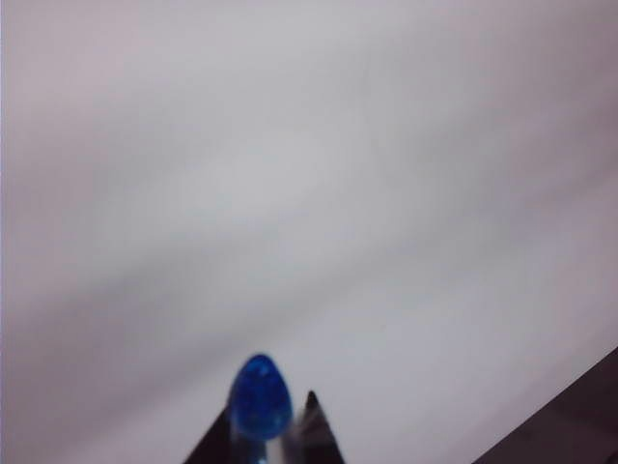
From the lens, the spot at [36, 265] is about 197 mm away.
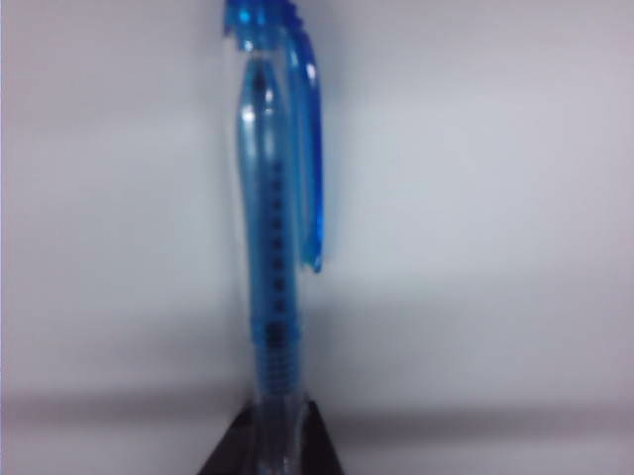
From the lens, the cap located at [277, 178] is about 82 mm away.
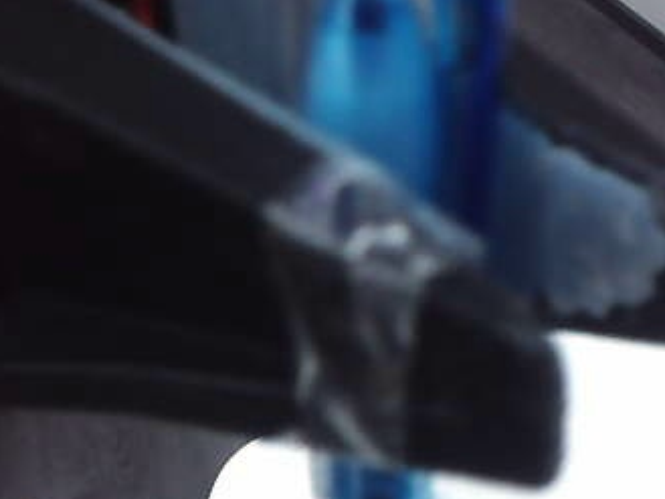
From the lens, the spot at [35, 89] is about 75 mm away.
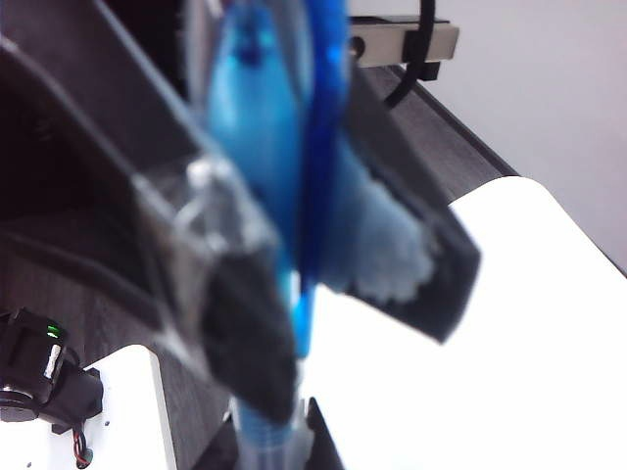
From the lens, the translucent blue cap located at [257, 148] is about 53 mm away.
